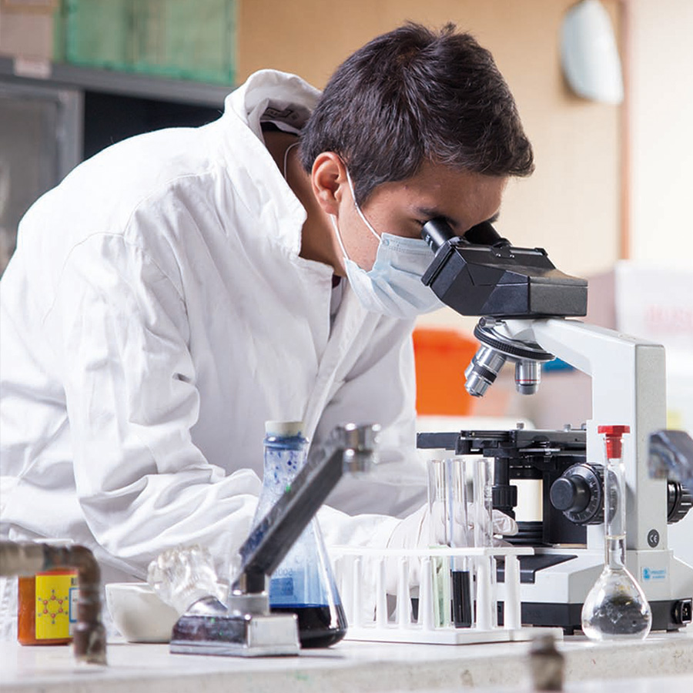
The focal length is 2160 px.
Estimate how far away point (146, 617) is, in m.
1.743
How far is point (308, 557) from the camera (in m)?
1.680
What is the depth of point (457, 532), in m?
1.800
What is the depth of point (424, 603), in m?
1.769
